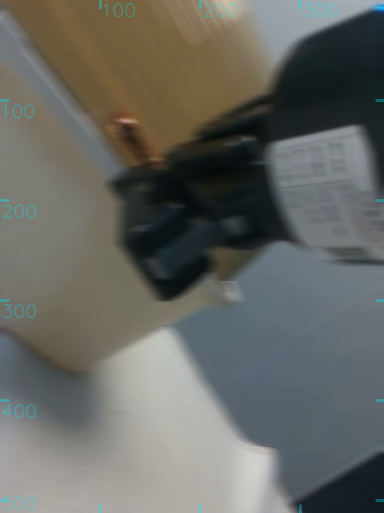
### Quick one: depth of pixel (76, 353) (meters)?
0.36 m

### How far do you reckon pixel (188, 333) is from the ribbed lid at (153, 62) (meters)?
1.14 m

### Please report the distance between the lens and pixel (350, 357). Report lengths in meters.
1.37 m

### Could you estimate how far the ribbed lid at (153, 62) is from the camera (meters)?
0.26 m

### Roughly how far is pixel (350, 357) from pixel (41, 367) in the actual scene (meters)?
1.17 m

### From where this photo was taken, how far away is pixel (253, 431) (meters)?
1.40 m

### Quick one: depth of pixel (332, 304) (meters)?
1.35 m

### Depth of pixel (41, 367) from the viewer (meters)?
0.35 m

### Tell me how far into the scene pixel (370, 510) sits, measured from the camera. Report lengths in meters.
1.35 m

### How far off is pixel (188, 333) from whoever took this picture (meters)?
1.35 m

